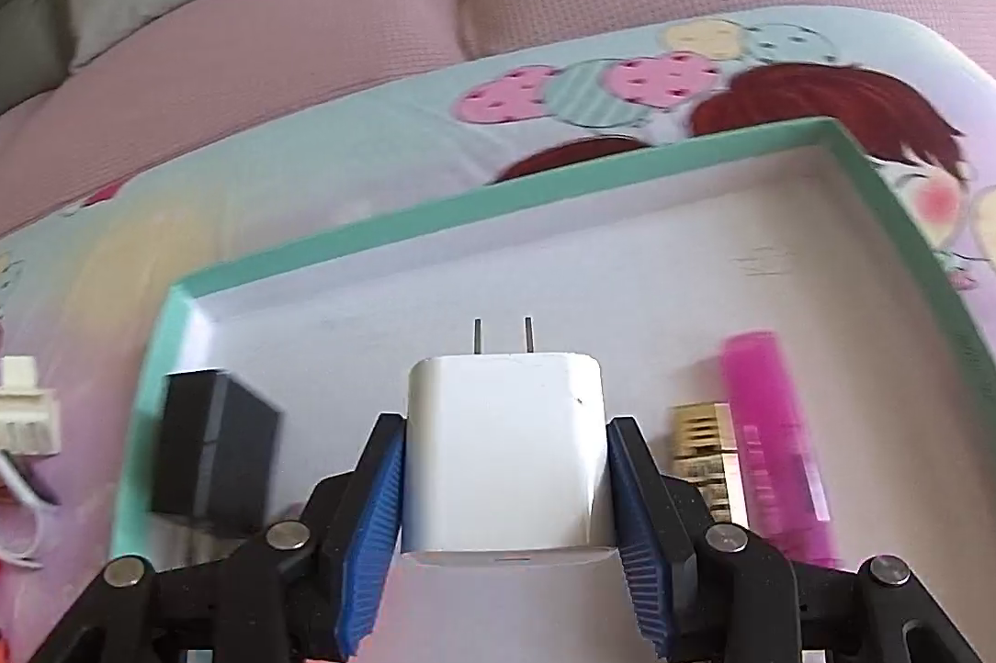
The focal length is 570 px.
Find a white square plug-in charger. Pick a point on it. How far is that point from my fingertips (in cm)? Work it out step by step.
Where the fingertips would meet: at (504, 438), depth: about 12.9 cm
White square plug-in charger: at (506, 452), depth: about 10.5 cm
Ahead = object depth - fingertip depth = 10.5 - 12.9 = -2.4 cm
Right of the fingertips: about 0.0 cm
Down from the fingertips: about -0.4 cm
Distance = sqrt(ahead^2 + right^2 + down^2) = sqrt((-2.4)^2 + 0.0^2 + (-0.4)^2) = 2.4 cm
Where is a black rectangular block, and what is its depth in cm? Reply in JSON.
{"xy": [215, 452], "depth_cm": 15.7}
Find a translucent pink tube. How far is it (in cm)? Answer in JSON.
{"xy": [775, 443], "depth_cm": 14.7}
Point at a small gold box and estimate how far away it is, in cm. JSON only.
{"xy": [707, 452], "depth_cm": 14.0}
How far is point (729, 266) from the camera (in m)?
0.20
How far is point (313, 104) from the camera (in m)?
0.40
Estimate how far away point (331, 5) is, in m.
0.49
